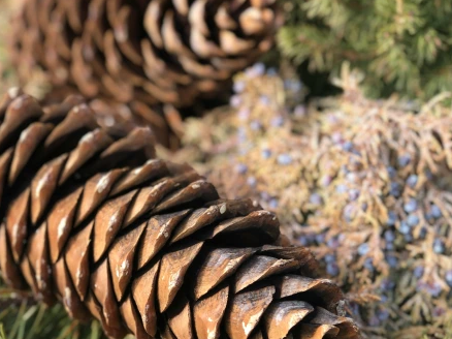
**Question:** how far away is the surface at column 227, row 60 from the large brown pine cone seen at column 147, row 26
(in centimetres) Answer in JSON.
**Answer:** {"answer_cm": 3.9}

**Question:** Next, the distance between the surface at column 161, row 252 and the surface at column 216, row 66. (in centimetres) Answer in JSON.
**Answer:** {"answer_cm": 12.1}

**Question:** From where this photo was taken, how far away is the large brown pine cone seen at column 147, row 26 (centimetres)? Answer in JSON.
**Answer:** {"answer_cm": 40.5}

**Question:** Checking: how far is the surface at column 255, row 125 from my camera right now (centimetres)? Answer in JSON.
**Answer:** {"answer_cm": 38.1}

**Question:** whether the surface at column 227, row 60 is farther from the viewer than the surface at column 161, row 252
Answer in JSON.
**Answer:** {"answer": true}

